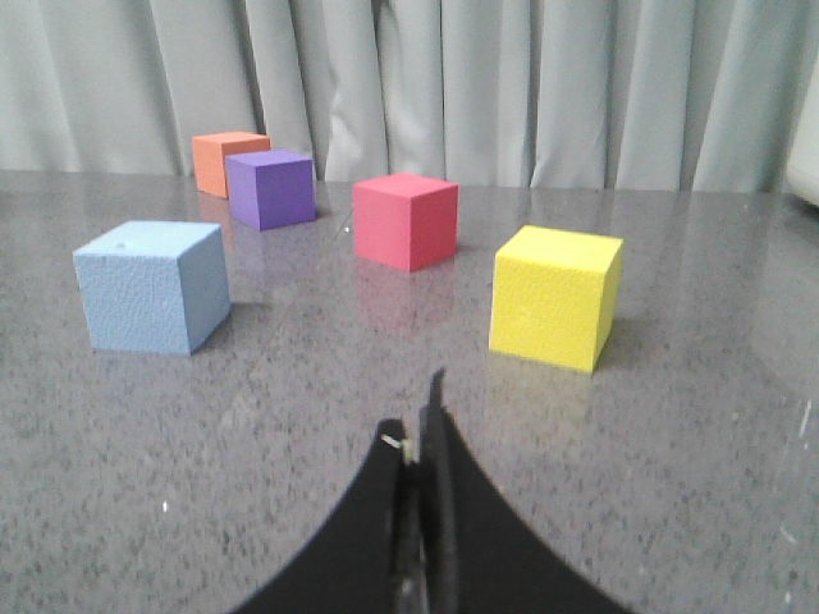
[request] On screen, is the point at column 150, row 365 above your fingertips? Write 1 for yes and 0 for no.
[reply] 1
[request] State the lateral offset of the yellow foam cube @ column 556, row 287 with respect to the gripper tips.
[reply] right 76 millimetres
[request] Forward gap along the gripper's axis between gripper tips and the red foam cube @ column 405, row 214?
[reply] 368 millimetres
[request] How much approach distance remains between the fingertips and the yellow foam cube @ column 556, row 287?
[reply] 222 millimetres
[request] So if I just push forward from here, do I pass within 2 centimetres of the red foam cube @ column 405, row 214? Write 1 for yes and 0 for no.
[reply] 0
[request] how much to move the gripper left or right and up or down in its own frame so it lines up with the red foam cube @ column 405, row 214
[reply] left 6 millimetres, then down 41 millimetres
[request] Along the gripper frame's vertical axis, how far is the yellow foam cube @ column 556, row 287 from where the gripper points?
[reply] down 46 millimetres
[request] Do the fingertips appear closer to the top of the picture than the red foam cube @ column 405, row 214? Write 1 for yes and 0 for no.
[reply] 0
